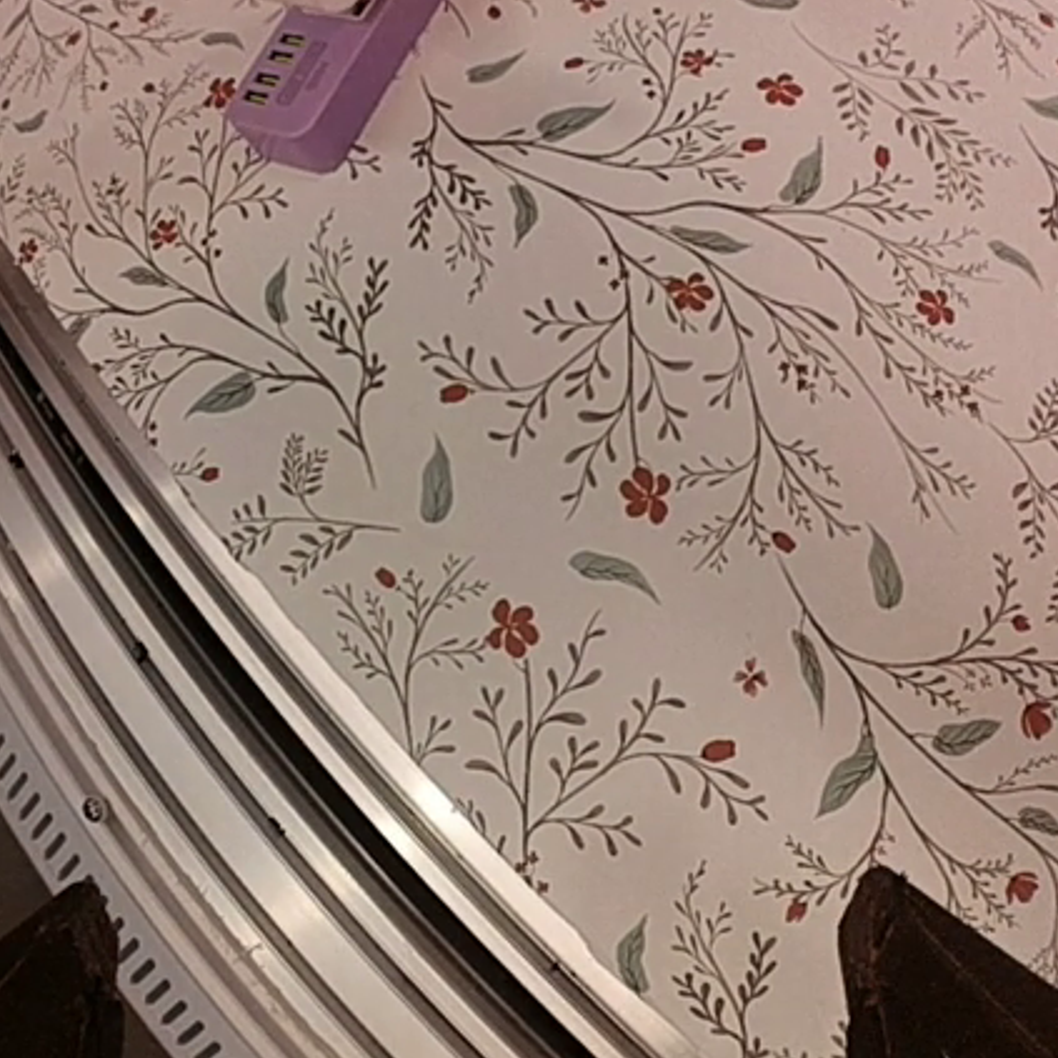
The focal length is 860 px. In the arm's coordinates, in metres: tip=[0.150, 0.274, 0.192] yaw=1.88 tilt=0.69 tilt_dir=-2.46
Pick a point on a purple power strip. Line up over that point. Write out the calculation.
Purple power strip: at (306, 101)
Spot straight below the gripper: (641, 765)
Offset right in the image ≈ -0.110 m
Offset up in the image ≈ 0.257 m
Image right, in the arm's axes = (cos(yaw), sin(yaw)) = (cos(1.88), sin(1.88)) = (-0.304, 0.953)
Image up, in the arm's axes = (-sin(yaw), cos(yaw)) = (-0.953, -0.304)
Move = offset right × image right + offset up × image up = -0.110 × (-0.304, 0.953) + 0.257 × (-0.953, -0.304) = (-0.211, -0.183) m
New position = tip + move = (0.150, 0.274) + (-0.211, -0.183) = (-0.061, 0.091) m
Distance to move = √((-0.211)² + (-0.183)²) = 0.279 m
Lined up before moving (within 0.02 m)? 0.279 ≥ 0.02, so no
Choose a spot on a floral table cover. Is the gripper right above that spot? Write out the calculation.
Floral table cover: at (691, 416)
Spot straight below the gripper: (641, 765)
Offset right in the image ≈ 0.023 m
Offset up in the image ≈ 0.115 m
Image right, in the arm's axes = (cos(yaw), sin(yaw)) = (cos(1.88), sin(1.88)) = (-0.304, 0.953)
Image up, in the arm's axes = (-sin(yaw), cos(yaw)) = (-0.953, -0.304)
Move = offset right × image right + offset up × image up = 0.023 × (-0.304, 0.953) + 0.115 × (-0.953, -0.304) = (-0.117, -0.013) m
New position = tip + move = (0.150, 0.274) + (-0.117, -0.013) = (0.033, 0.261) m
Distance to move = √((-0.117)² + (-0.013)²) = 0.118 m
Lined up (within 0.02 m)? 0.118 ≥ 0.02, so no
